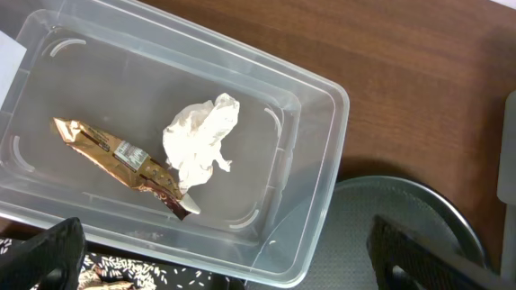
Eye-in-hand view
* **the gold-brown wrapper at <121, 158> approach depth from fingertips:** 18.2 centimeters
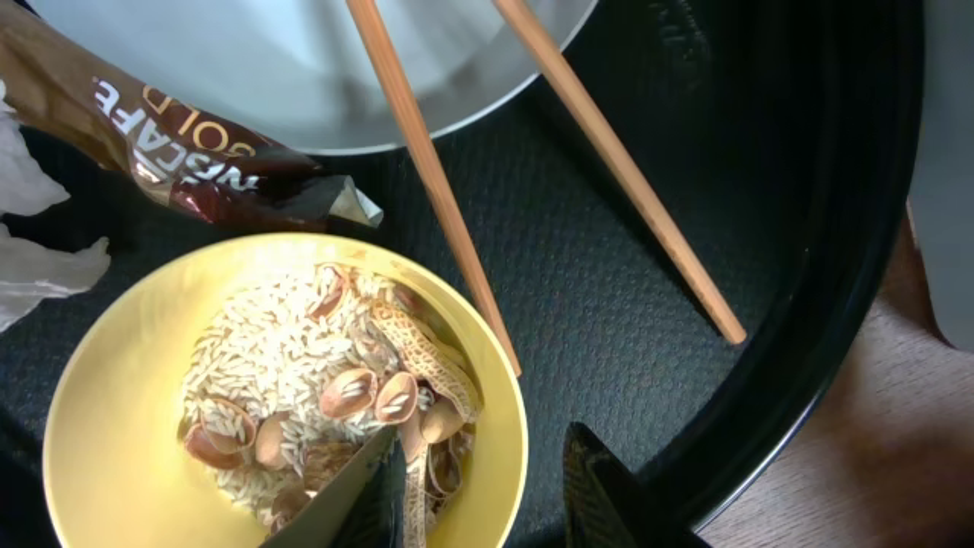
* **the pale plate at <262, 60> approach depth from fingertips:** 10.1 centimeters
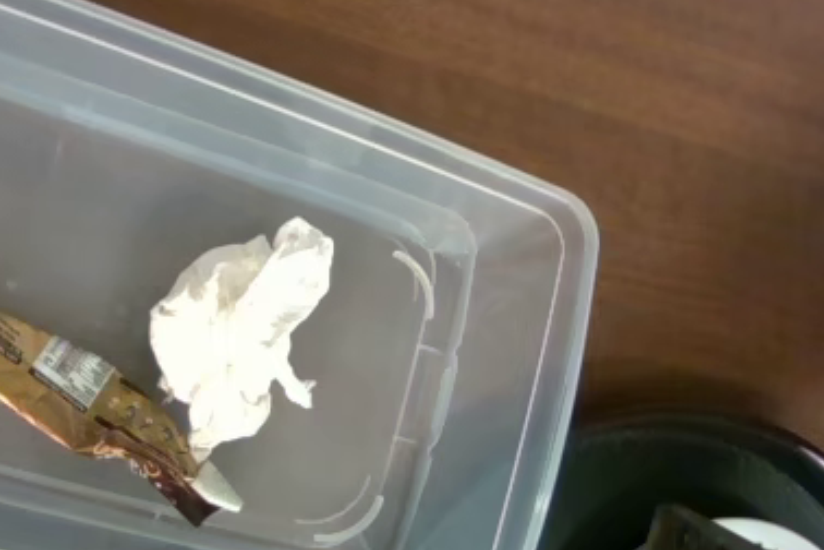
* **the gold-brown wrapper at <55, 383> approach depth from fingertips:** 18.1 centimeters
